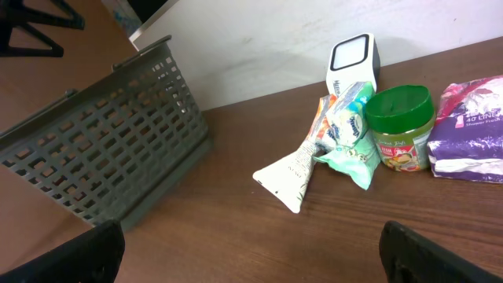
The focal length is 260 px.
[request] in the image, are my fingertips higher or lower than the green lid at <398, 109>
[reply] Lower.
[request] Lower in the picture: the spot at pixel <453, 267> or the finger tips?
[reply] The spot at pixel <453, 267>.
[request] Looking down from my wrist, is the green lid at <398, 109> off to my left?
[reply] No.
